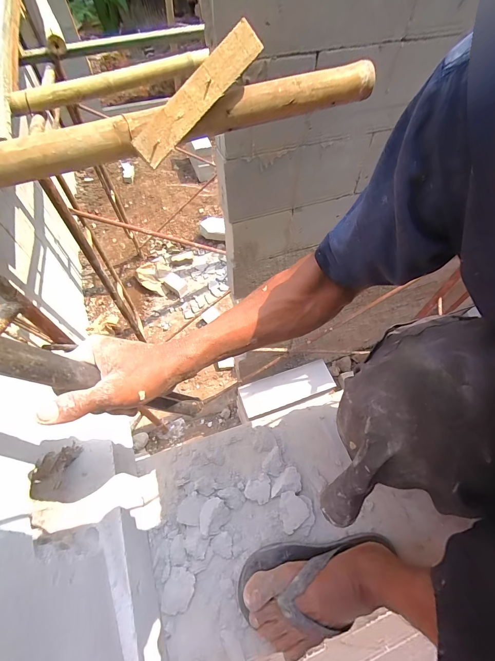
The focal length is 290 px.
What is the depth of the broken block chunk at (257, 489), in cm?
47.9
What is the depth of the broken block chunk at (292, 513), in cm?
45.9
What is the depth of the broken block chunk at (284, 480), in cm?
48.0
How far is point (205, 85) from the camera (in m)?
0.524
